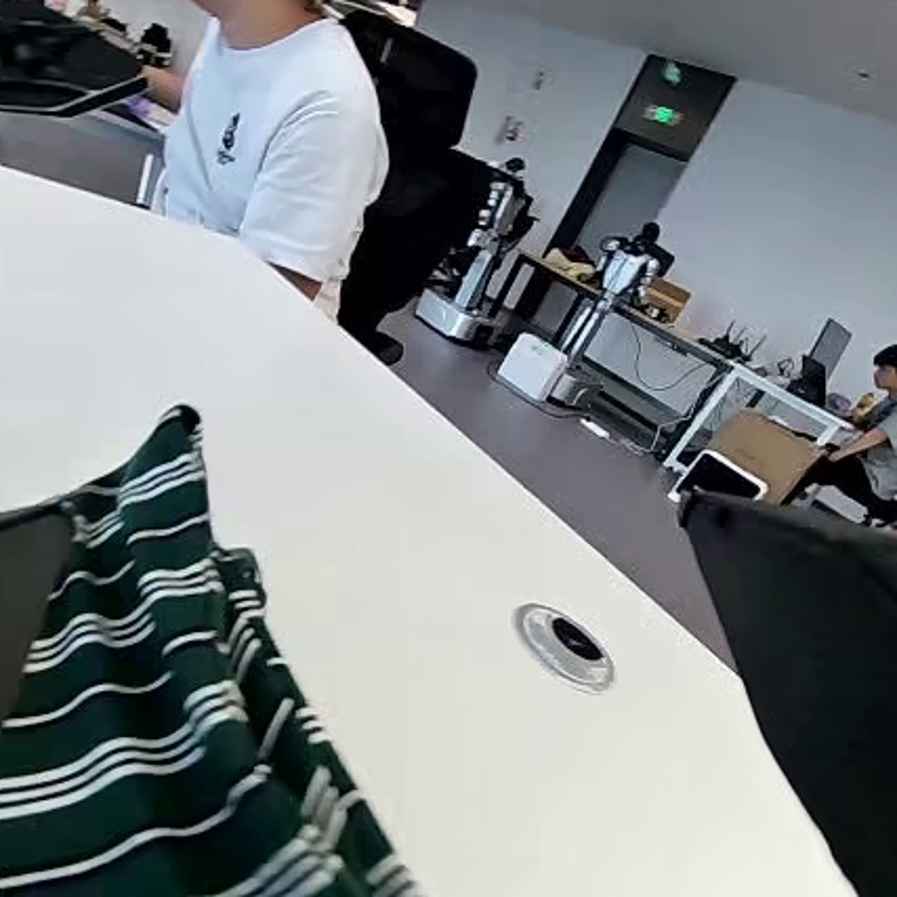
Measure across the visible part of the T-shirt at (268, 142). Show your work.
Real size ≈ 34.3 cm
Edges: (182, 110), (380, 185)
Size in pixels = √((380 − 182)² + (185 − 110)²) = 212 px
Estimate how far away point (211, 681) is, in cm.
21.0
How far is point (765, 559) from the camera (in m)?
0.08
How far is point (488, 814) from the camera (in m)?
0.23
